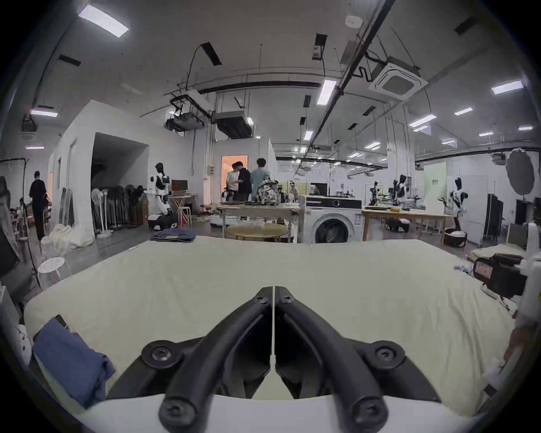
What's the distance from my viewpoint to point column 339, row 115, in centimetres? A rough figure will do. 686
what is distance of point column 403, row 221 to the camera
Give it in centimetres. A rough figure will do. 337
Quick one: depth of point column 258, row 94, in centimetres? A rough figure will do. 554
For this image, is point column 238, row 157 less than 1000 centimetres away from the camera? yes
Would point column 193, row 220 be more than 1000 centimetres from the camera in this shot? no
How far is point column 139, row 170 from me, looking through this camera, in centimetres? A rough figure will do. 367
